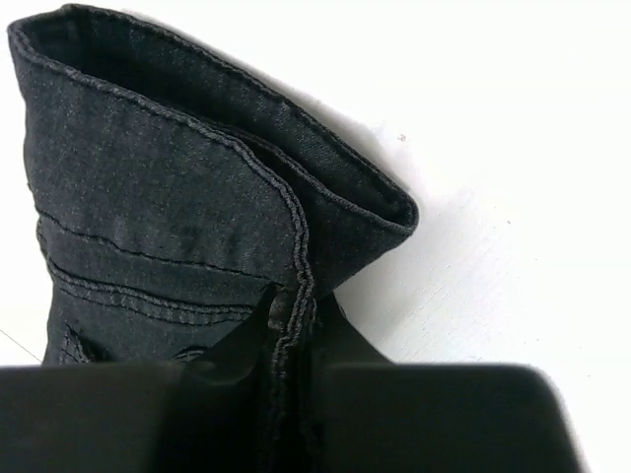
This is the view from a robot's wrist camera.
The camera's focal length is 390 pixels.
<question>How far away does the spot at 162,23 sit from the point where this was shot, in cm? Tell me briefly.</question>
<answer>The spot at 162,23 sits 12.8 centimetres from the camera.</answer>
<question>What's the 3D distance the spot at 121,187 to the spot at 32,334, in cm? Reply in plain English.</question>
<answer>Straight-line distance, the spot at 121,187 to the spot at 32,334: 20.5 centimetres.</answer>
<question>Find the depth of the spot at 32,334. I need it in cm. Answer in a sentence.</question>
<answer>Seen from the camera, the spot at 32,334 lies at a depth of 27.7 centimetres.</answer>
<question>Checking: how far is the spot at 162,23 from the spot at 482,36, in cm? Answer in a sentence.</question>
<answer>A string stretched from the spot at 162,23 to the spot at 482,36 would measure 10.1 centimetres.</answer>
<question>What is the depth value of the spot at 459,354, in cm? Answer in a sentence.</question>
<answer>The distance between the camera and the spot at 459,354 comes out to 15.2 centimetres.</answer>
